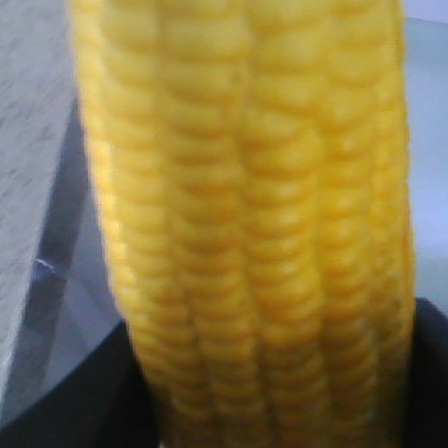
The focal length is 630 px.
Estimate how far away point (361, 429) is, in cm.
9.3
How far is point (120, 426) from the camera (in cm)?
8.3
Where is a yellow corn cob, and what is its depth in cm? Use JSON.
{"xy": [236, 31], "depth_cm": 7.1}
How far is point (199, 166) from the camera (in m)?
0.077
